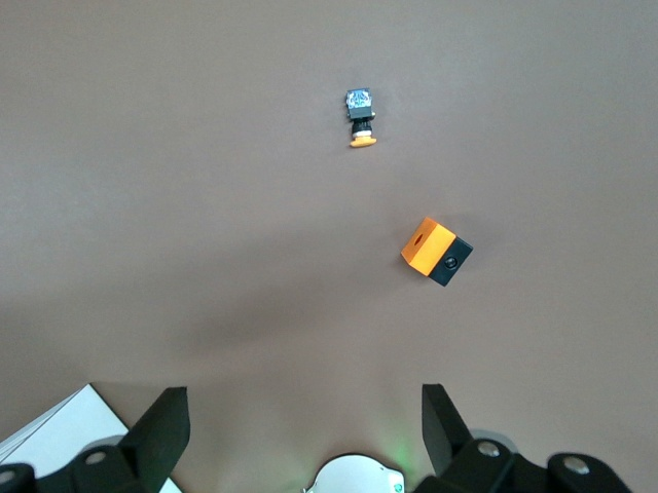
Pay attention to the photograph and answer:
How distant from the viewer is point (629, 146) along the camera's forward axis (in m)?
0.60

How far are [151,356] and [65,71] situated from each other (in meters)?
0.47

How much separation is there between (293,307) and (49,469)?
1.328 ft

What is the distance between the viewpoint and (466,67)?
57.5 centimetres

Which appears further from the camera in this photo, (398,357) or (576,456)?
(398,357)

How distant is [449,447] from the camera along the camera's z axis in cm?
11.4

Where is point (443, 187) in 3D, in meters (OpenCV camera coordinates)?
(0.173, -0.094, 0.614)

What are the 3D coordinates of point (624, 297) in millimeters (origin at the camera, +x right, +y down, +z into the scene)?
(483, 81, 649)

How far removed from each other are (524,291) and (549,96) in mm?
303

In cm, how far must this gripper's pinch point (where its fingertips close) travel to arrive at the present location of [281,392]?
56.8

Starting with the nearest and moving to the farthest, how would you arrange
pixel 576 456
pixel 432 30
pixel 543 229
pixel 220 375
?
pixel 576 456 → pixel 432 30 → pixel 543 229 → pixel 220 375

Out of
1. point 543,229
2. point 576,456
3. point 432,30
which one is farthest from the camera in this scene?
point 543,229

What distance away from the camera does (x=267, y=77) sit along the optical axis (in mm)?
581

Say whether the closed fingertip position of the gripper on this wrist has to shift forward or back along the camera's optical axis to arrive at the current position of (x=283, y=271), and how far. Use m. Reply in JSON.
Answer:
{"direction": "forward", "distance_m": 0.481}

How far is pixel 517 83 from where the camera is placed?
0.58 meters

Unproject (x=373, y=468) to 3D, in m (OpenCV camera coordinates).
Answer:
(0.076, 0.396, 0.708)

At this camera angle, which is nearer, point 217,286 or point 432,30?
point 432,30

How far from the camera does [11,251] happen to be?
0.64 m

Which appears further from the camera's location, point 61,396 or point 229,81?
point 61,396

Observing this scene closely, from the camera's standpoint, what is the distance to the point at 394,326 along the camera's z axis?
66.4 cm

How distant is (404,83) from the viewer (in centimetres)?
58.1

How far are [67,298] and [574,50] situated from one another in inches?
34.53

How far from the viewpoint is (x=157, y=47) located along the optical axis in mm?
573

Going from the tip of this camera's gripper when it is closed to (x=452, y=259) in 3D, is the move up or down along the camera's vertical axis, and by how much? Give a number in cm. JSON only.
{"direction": "up", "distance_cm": 4.4}

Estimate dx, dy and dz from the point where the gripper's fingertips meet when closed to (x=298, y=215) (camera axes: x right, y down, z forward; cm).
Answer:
(-4.1, -11.1, 46.1)

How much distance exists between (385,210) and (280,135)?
197 mm

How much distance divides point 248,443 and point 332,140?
0.55 metres
